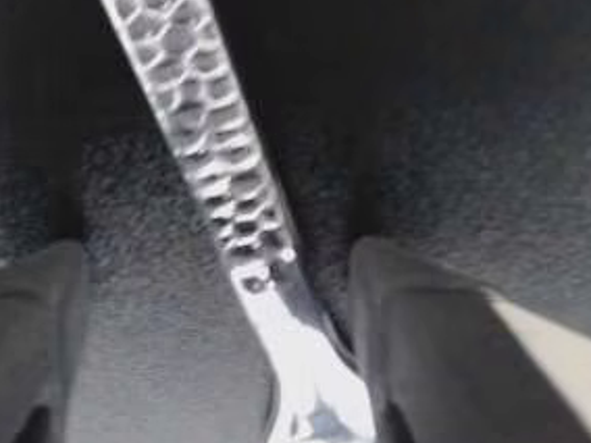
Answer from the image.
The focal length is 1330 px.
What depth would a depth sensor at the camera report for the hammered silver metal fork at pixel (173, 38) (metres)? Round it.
0.14 meters
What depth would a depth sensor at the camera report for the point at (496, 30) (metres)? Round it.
0.15 meters
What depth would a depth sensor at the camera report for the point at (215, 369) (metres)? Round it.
0.16 meters
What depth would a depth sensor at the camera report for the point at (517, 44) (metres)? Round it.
0.15 meters
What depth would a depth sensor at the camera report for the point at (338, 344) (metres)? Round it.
0.16 meters
